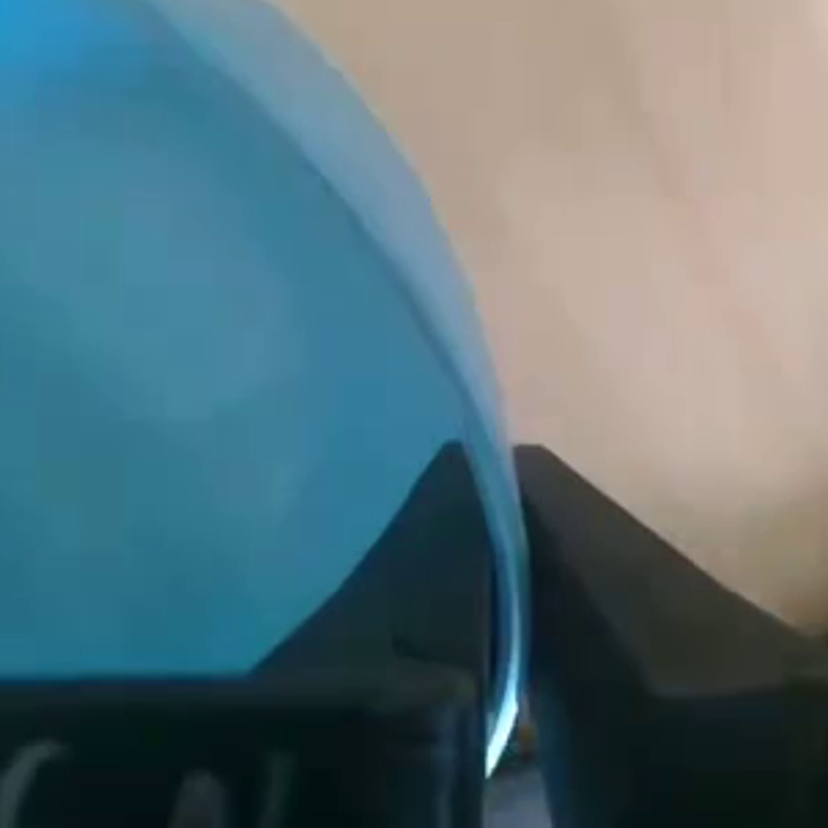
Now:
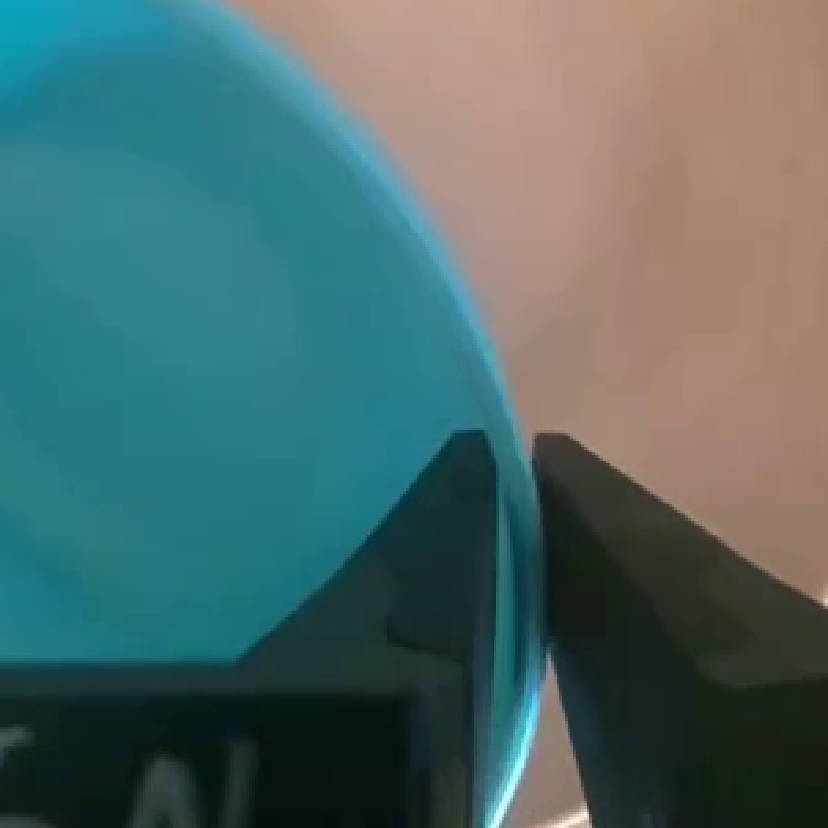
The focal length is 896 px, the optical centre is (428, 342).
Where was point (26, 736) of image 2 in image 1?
on the gripper
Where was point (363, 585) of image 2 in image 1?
on the gripper
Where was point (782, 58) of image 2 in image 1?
out of view
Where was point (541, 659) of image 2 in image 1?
on the gripper
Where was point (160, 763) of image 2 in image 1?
on the gripper
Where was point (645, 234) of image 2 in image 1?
out of view
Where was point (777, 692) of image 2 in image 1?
on the gripper
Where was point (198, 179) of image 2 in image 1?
out of view
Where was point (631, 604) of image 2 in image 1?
on the gripper
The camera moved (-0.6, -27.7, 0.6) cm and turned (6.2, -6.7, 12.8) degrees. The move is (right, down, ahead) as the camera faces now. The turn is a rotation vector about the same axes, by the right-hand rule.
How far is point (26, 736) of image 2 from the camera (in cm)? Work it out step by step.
Match in image 1: it moves with the camera, so can't triangulate
Depth ≈ 3.5 cm
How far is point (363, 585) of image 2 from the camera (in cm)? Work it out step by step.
Match in image 1: it moves with the camera, so can't triangulate
Depth ≈ 6.8 cm
